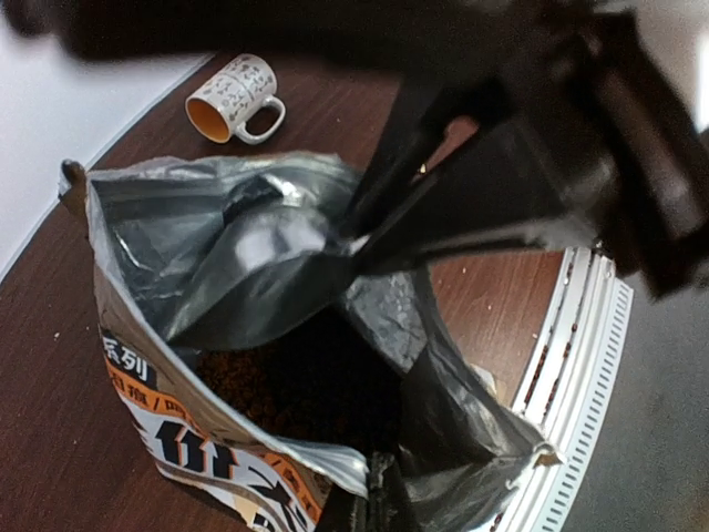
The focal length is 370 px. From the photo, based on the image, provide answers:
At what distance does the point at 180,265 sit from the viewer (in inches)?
5.46

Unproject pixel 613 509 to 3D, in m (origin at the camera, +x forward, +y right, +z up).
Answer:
(0.329, 0.309, -0.287)

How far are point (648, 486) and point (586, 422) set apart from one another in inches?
5.81

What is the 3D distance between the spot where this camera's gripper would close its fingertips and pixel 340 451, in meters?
0.018

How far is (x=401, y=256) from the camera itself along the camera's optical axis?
10.6 cm

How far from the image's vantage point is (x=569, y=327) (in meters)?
0.426

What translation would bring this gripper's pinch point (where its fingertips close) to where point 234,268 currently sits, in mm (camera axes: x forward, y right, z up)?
(30, -46, 56)

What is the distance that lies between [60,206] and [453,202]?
0.629 metres

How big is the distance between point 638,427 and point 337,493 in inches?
19.62

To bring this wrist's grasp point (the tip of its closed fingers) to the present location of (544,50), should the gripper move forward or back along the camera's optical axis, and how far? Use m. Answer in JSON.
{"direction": "back", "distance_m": 0.035}

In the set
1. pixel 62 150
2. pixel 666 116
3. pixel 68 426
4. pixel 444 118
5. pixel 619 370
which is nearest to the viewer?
pixel 666 116

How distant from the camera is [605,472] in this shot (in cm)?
34.9

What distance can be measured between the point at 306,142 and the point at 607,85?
503 mm

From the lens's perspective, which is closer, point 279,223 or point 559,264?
point 279,223

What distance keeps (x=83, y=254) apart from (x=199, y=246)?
1.419 feet

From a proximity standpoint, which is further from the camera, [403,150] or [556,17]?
[403,150]

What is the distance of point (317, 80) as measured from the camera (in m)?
0.578

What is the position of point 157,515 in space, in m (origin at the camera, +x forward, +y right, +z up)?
(0.305, -0.224, -0.259)

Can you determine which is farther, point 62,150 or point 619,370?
point 62,150

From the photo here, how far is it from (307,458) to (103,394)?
0.417 metres

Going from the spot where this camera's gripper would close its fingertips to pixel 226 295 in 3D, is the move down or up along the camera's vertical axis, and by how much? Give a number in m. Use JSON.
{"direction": "up", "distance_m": 0.047}

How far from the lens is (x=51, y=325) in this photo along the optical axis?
1.234 ft

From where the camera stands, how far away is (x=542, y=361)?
16.14 inches

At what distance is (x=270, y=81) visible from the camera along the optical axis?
48.9cm

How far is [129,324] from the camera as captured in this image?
0.274 ft

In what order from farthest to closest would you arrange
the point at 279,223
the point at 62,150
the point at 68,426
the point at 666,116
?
the point at 62,150, the point at 68,426, the point at 279,223, the point at 666,116

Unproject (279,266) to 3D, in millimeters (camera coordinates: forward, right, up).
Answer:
(123, -28, 4)
